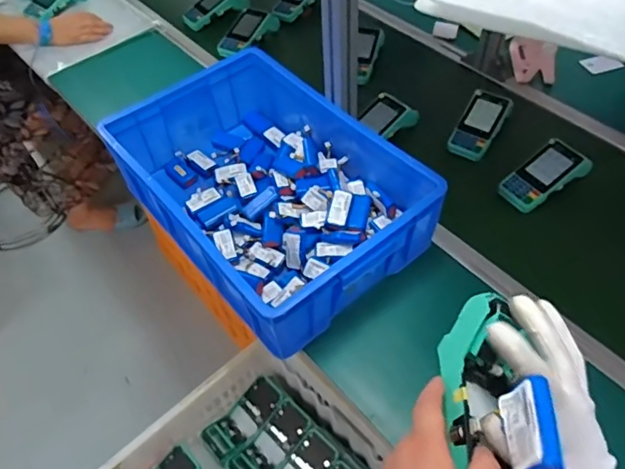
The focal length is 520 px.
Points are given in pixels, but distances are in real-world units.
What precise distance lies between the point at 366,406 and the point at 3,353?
1.530m

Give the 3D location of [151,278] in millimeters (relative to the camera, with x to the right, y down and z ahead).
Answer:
(-612, 167, 1991)

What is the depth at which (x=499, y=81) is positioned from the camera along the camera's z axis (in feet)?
4.017

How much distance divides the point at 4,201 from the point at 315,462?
1718 millimetres

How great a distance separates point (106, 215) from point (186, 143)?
3.480 ft

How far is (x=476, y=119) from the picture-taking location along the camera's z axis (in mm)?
1079

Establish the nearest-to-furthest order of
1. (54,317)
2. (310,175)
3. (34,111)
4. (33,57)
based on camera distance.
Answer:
(310,175) → (33,57) → (34,111) → (54,317)

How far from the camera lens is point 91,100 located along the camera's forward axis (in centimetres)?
130.1

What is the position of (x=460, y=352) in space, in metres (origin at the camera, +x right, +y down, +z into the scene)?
(0.119, 0.095, 0.420)

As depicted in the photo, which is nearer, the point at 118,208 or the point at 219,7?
the point at 219,7

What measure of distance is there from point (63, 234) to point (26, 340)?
40.0 centimetres

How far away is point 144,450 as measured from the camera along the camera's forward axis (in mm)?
953

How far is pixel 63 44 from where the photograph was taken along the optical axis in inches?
53.55

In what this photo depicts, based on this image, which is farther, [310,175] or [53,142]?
[53,142]

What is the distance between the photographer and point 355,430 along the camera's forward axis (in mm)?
964

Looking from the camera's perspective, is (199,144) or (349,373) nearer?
(349,373)

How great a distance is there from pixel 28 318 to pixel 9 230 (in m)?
0.418

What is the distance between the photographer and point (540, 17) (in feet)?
1.252

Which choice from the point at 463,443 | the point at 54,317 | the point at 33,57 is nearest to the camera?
the point at 463,443

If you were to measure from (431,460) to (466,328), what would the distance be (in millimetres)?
121

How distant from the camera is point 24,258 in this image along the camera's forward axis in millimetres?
1904

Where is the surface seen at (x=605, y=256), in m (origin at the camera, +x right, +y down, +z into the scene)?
(0.501, 0.038, 0.896)

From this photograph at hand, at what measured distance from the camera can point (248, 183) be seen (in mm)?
971
